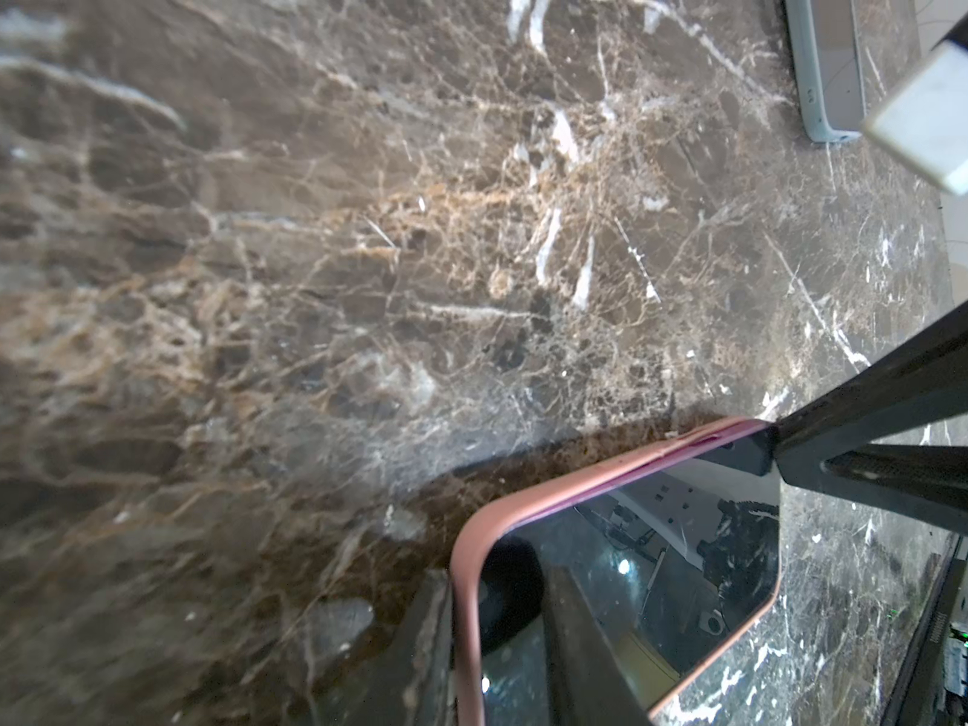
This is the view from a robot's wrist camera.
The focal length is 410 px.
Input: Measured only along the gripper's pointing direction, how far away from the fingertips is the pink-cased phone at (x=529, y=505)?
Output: roughly 1.4 cm
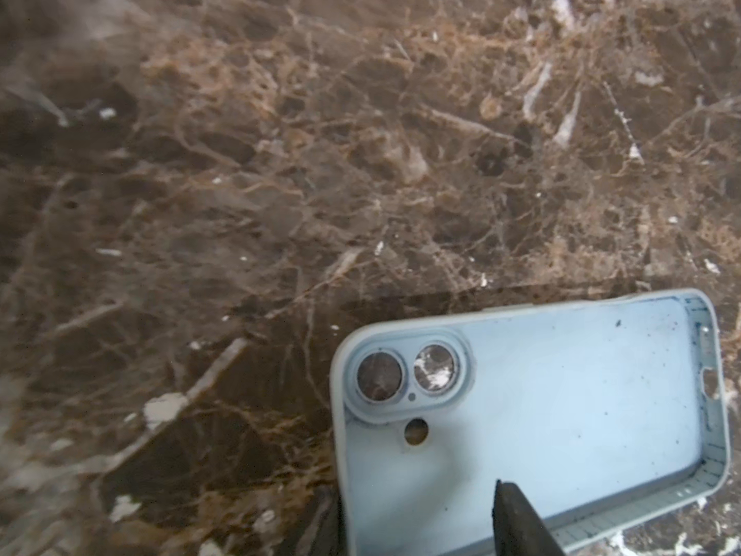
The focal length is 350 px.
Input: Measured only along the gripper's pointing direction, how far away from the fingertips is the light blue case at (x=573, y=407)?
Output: roughly 3.4 cm
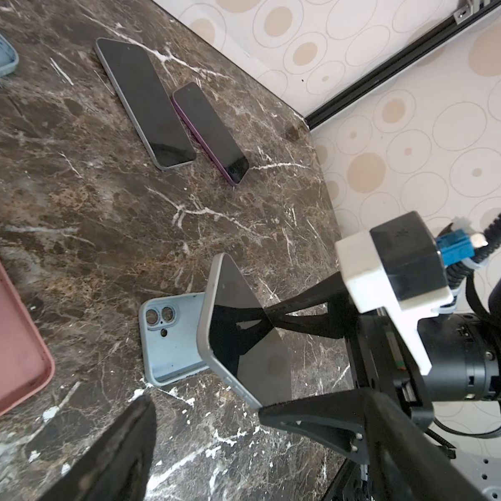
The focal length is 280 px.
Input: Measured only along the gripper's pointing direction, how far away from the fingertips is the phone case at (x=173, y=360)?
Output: roughly 14.1 cm
